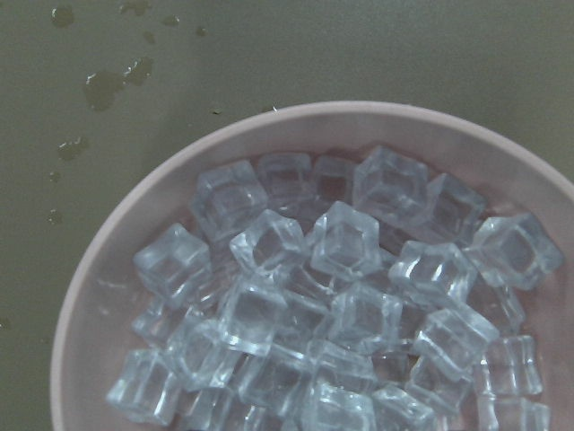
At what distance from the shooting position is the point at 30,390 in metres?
0.247

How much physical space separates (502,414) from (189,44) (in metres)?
0.230

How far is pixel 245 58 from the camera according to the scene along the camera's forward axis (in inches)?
8.72

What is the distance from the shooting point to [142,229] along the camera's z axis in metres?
0.150

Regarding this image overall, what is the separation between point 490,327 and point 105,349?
0.499 feet

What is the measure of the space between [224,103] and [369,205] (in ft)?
0.353

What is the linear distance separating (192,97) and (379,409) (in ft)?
0.584

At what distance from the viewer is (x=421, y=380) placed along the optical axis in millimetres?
173

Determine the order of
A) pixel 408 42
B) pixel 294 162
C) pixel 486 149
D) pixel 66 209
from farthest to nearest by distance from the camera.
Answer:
pixel 66 209
pixel 408 42
pixel 294 162
pixel 486 149

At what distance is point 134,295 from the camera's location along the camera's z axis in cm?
16.7

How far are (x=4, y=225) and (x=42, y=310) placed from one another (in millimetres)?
54

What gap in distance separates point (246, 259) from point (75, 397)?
77mm

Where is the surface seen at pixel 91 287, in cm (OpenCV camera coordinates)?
(-6.7, 2.5, 14.2)

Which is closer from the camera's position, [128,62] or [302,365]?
[302,365]

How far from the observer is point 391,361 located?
173 mm

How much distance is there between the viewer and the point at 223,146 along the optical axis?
0.134 metres

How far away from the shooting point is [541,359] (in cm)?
16.9

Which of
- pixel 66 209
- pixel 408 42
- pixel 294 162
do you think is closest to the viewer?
pixel 294 162

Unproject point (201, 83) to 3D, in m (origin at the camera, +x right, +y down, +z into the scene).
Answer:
(-0.047, -0.070, 0.224)

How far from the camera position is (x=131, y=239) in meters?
0.149

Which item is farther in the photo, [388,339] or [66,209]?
[66,209]

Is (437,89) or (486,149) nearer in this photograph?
(486,149)

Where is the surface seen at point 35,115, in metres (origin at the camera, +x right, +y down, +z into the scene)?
(-0.142, -0.056, 0.233)
